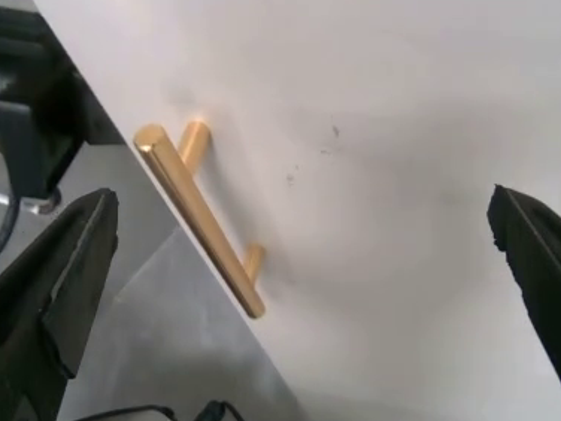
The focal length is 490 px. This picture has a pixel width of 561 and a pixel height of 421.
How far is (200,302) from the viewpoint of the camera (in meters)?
0.914

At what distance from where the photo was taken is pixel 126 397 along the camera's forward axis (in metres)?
0.855

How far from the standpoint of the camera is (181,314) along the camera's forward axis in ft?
2.985

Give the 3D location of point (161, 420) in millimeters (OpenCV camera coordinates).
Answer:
(-147, 261, 599)

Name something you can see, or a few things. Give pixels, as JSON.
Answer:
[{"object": "handle", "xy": [199, 221]}]

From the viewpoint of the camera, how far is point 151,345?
2.922ft

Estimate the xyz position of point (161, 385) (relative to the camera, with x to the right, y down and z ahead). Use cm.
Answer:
(-20.9, 31.0, 85.2)

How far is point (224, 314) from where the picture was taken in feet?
2.935

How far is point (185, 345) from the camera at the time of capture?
2.883ft

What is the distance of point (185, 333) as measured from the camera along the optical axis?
2.919 ft

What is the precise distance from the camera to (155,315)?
0.919 m
